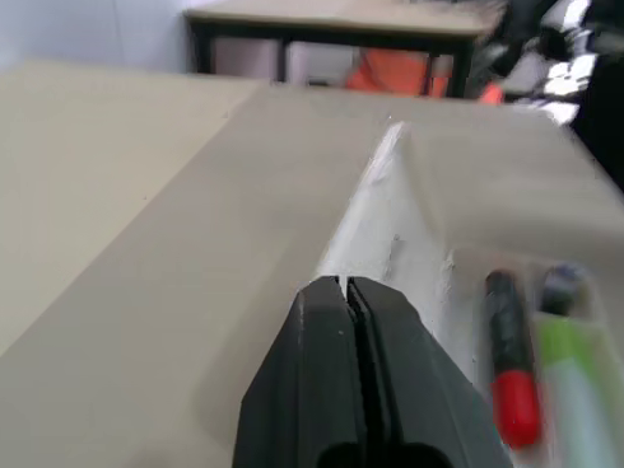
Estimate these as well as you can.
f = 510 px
> does the surface at (317, 366) sit further than 10 cm away from the lens
Answer yes or no.
No
> does the surface at (527, 392) sit further than 30 cm away from the lens
Answer yes or no.
No
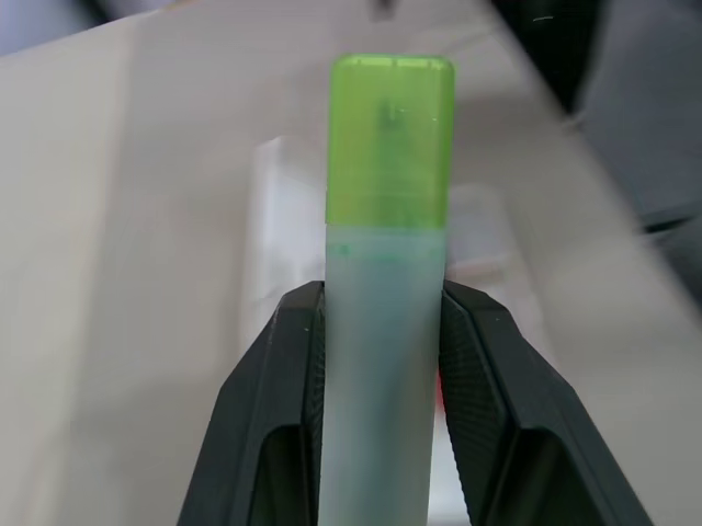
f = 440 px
> does the surface at (405, 139) sit further than 7 cm away from the lens
Answer yes or no.
Yes
> does the surface at (406, 499) sit further than 20 cm away from the lens
Answer yes or no.
No
